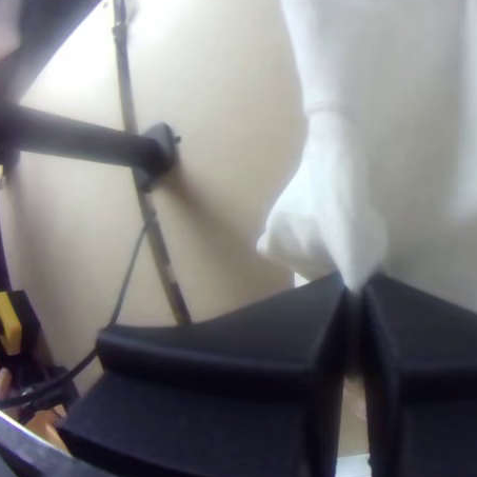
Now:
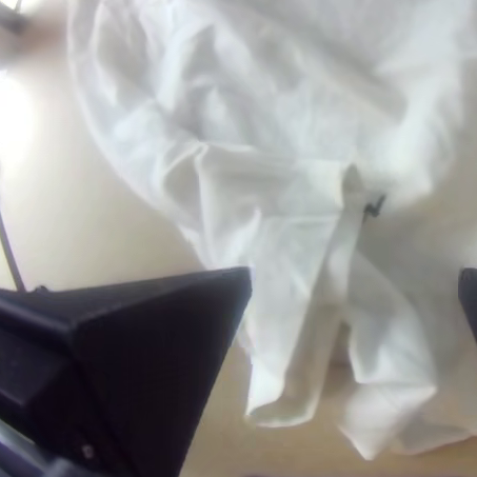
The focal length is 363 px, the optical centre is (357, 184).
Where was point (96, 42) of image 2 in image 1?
out of view
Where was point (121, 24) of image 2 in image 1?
out of view
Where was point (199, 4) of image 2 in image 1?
out of view
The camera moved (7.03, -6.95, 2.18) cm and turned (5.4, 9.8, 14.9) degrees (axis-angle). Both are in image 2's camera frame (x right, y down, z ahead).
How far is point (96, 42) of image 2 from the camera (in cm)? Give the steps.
Same point in image 1: out of view, so can't triangulate
Depth ≈ 24.8 cm
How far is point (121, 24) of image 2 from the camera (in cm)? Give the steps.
Same point in image 1: out of view, so can't triangulate
Depth ≈ 24.8 cm
